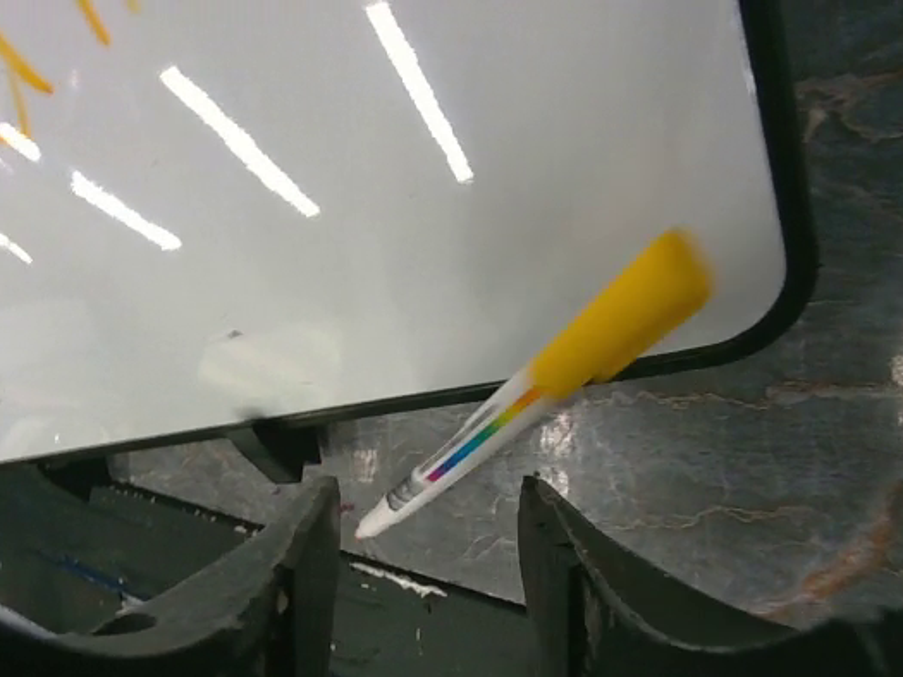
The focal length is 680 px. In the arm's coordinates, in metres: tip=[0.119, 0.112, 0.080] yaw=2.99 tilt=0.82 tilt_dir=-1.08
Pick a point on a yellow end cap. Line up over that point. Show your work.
Yellow end cap: at (663, 287)
Where the gripper would land: (557, 421)
Error right in the image ~ 0.040 m
Error up in the image ~ 0.045 m
Image right, in the arm's axes = (cos(yaw), sin(yaw)) = (cos(2.99), sin(2.99)) = (-0.989, 0.151)
Image up, in the arm's axes = (-sin(yaw), cos(yaw)) = (-0.151, -0.989)
Move = error right * image right + error up * image up = 0.040 * (-0.989, 0.151) + 0.045 * (-0.151, -0.989) = (-0.046, -0.038) m
New position = tip + move = (0.119, 0.112) + (-0.046, -0.038) = (0.073, 0.074) m
Length of the move = sqrt((-0.046)**2 + (-0.038)**2) = 0.060 m
Lined up before moving (within 0.02 m)? 0.060 >= 0.02, so no
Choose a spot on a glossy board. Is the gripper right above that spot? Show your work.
Glossy board: at (181, 215)
Where the gripper would land: (557, 421)
Error right in the image ~ -0.078 m
Error up in the image ~ 0.062 m
Image right, in the arm's axes = (cos(yaw), sin(yaw)) = (cos(2.99), sin(2.99)) = (-0.989, 0.151)
Image up, in the arm's axes = (-sin(yaw), cos(yaw)) = (-0.151, -0.989)
Move = error right * image right + error up * image up = -0.078 * (-0.989, 0.151) + 0.062 * (-0.151, -0.989) = (0.068, -0.073) m
New position = tip + move = (0.119, 0.112) + (0.068, -0.073) = (0.187, 0.039) m
Length of the move = sqrt(0.068**2 + (-0.073)**2) = 0.100 m
Lined up (within 0.02 m)? 0.100 >= 0.02, so no
